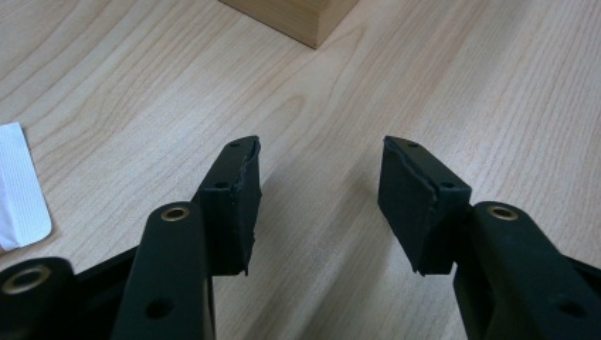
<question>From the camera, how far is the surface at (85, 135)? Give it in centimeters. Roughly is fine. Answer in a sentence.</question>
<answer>Along the camera's viewing axis, the surface at (85, 135) is 12 cm out.</answer>
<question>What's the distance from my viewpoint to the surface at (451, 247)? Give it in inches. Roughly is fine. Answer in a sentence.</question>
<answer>From the viewpoint of this photo, the surface at (451, 247) is 3 in away.</answer>
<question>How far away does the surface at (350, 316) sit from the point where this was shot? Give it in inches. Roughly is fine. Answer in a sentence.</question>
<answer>From where the picture was taken, the surface at (350, 316) is about 4 in away.</answer>
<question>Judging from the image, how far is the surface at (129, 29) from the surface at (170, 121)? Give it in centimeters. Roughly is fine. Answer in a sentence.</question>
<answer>The direct distance between the surface at (129, 29) and the surface at (170, 121) works out to 5 cm.</answer>
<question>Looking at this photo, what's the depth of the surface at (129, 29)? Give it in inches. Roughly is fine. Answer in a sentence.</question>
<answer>In camera coordinates, the surface at (129, 29) has a depth of 5 in.</answer>
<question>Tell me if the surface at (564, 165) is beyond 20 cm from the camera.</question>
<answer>No</answer>
